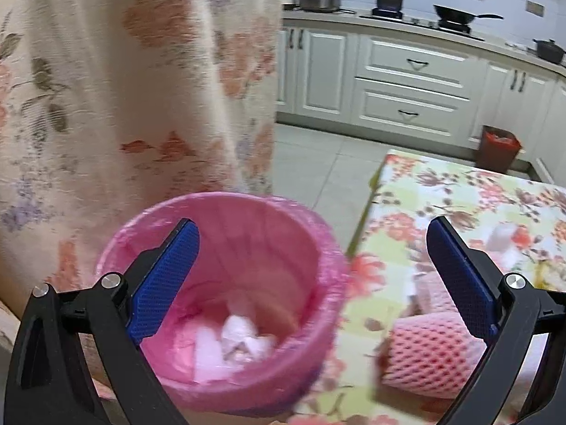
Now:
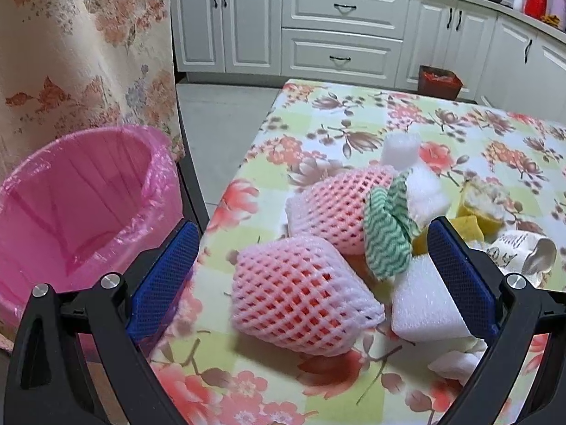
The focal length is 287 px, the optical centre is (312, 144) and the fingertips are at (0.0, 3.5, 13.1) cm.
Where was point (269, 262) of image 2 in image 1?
[427, 334]
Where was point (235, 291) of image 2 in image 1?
[388, 355]
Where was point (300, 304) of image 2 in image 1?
[450, 363]
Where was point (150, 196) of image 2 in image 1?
[332, 284]
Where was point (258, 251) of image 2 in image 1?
[412, 324]
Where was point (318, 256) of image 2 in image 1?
[464, 328]
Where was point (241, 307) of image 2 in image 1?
[398, 368]
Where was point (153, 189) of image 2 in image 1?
[333, 278]
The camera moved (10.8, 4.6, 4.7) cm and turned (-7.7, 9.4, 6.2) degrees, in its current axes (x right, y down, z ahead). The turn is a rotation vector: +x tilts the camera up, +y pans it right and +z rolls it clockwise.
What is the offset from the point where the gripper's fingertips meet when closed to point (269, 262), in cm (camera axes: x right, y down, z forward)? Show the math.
In image 1: (427, 334)
Lens distortion: too large to triangulate
Depth by eye ≈ 17.8 cm
Right of the camera ≈ -2.8 cm
Down from the camera ≈ 7.9 cm
Offset = (right, down, depth) - fingertips = (-2.8, 7.9, 17.8) - (0.0, 3.5, 13.1) = (-2.8, 4.4, 4.7) cm
Between the fingers? no
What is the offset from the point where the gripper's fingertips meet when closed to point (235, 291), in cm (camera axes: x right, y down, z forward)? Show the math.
In image 1: (388, 355)
Lens distortion: too large to triangulate
Depth by eye ≈ 17.4 cm
Right of the camera ≈ -5.3 cm
Down from the camera ≈ 10.1 cm
Offset = (right, down, depth) - fingertips = (-5.3, 10.1, 17.4) - (0.0, 3.5, 13.1) = (-5.3, 6.6, 4.3) cm
Between the fingers? no
